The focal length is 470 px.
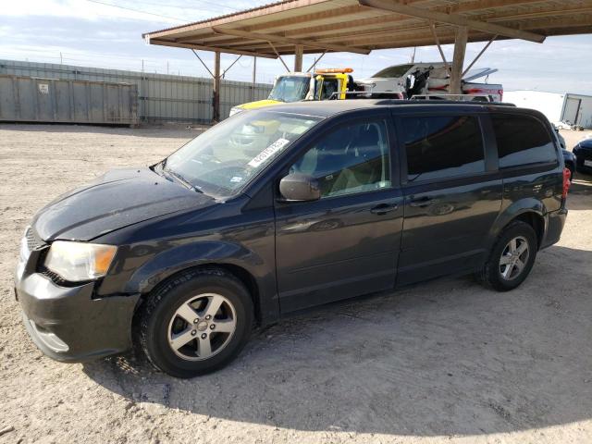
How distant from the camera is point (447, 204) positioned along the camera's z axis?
3.83 m

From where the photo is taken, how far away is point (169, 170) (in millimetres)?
3811

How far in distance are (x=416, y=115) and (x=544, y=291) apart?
93.6 inches

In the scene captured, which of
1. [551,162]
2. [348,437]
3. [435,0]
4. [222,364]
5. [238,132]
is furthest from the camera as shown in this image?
[435,0]

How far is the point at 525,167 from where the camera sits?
175 inches

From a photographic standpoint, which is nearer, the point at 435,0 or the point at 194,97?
the point at 435,0

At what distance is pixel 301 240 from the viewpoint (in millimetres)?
3160

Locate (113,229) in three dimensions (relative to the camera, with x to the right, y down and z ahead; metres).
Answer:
(-1.06, 0.05, 2.71)

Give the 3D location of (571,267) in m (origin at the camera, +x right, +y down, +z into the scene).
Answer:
(3.18, 0.53, 5.39)

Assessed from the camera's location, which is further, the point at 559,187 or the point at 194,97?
the point at 194,97

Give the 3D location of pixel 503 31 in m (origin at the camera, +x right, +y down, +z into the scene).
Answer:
(5.79, -5.30, 13.01)

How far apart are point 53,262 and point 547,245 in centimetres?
452

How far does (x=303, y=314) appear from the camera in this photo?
11.0 ft

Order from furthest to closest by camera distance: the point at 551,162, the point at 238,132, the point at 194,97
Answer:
the point at 194,97, the point at 551,162, the point at 238,132

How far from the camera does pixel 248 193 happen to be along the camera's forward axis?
119 inches

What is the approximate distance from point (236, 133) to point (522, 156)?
8.90 ft

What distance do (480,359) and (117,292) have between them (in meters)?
2.54

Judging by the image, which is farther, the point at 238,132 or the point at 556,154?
the point at 556,154

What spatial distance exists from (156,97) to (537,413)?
25.4 metres

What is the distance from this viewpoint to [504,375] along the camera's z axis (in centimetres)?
320

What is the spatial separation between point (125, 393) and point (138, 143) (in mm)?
14106

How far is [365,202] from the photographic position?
339cm

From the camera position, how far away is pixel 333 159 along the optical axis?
11.0 feet
